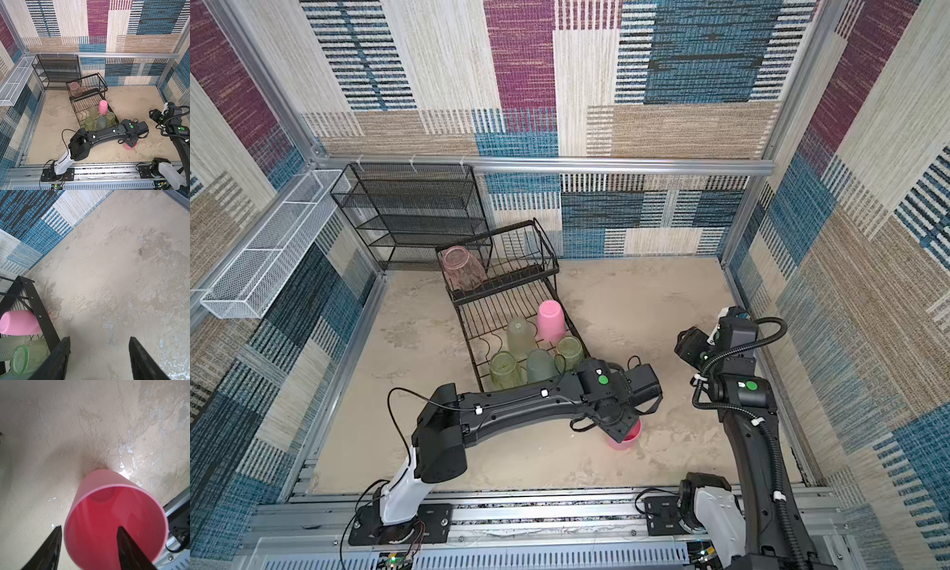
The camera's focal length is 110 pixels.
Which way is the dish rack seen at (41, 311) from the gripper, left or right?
Left
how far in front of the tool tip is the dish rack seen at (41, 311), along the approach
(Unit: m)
0.234 m
